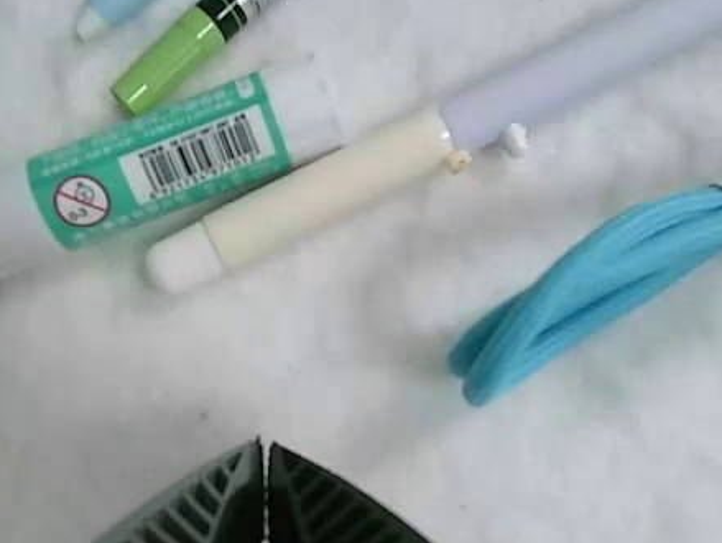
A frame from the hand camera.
### Taking depth into account, what's the distance between the spot at x=717, y=484 and the spot at x=231, y=40 in metres? A rough figure will do. Tell me briefly.
Roughly 0.13m.

### Is distance camera to the spot at x=717, y=484 smaller than 0.08m? Write 1 for yes and 0 for no.
0

### Which is the more faraway one, the spot at x=231, y=40 or the spot at x=670, y=482? Tell me briefly.
The spot at x=231, y=40, it's more distant.

### Estimate depth: the spot at x=653, y=343. Use metres. A rough figure will do. Tell me briefly.
Estimated at 0.15m.

